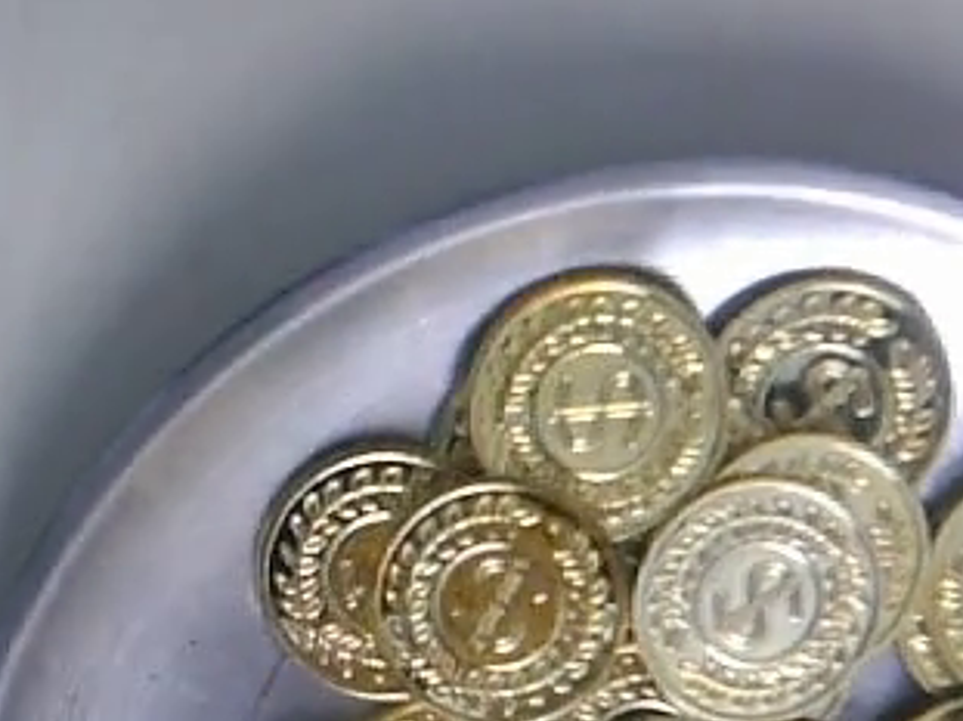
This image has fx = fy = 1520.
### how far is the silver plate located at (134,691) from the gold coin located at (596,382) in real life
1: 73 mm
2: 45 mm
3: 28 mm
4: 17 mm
1

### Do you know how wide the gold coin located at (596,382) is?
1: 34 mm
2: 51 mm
1

